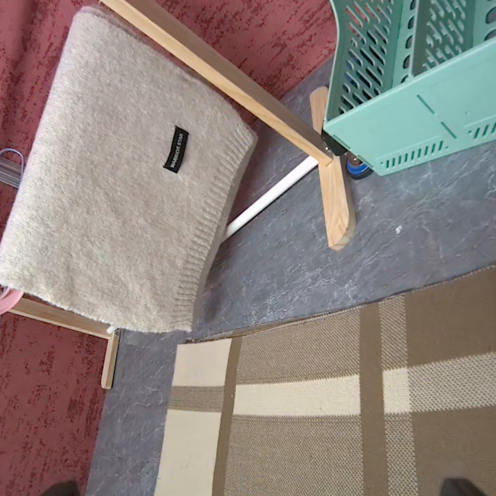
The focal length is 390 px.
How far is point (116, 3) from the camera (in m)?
0.299
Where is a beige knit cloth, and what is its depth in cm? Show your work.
Location: (115, 228)
Opposite edges: (34, 142), (229, 209)
Size in the image = sqrt((229 - 34)^2 + (209 - 142)^2) = 206 px
Physical size: about 22.0 cm
Distance = focal length * physical size / size in the image = 390 * 22.0 / 206 = 41.7 cm
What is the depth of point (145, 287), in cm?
44.2
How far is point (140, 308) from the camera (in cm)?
43.9
